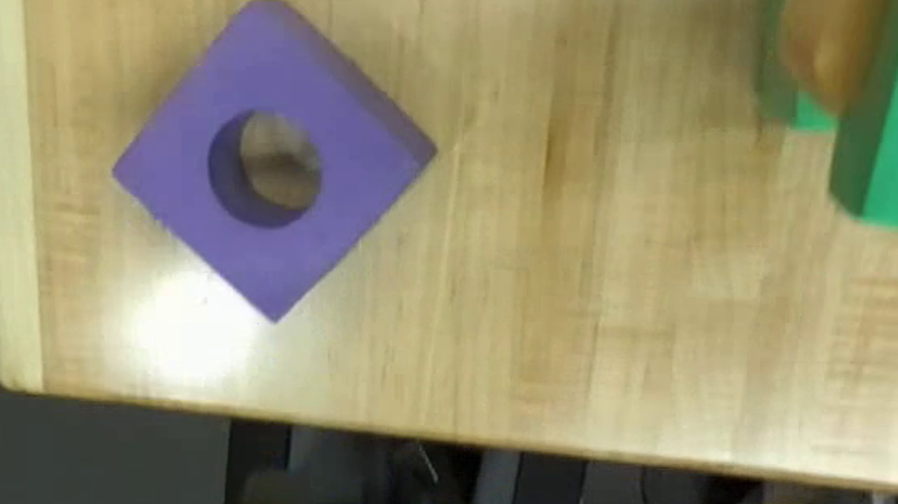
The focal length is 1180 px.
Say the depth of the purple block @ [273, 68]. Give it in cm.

It's about 37.0 cm away.

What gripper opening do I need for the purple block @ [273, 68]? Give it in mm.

I'd say 75 mm.

